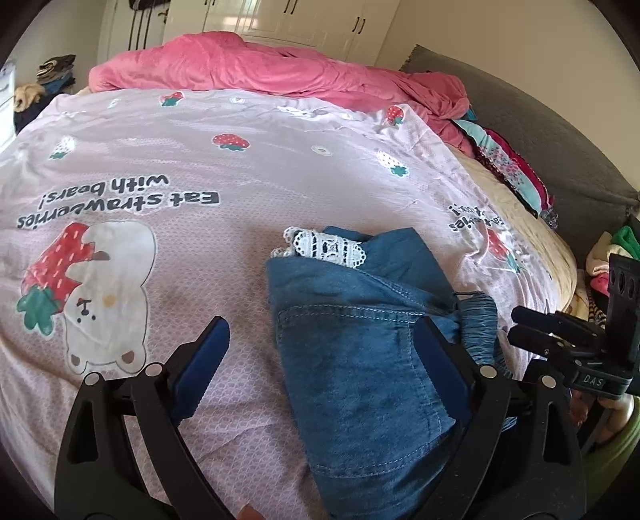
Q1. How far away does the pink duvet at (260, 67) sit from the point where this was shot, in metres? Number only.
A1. 0.575

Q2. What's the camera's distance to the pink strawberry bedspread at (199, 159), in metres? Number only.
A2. 0.271

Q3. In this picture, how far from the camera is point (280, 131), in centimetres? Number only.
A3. 40.6

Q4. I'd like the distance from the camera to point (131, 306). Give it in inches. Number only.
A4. 5.2

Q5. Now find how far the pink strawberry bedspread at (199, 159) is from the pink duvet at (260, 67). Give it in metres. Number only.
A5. 0.540

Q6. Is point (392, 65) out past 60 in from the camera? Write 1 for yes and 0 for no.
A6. 1

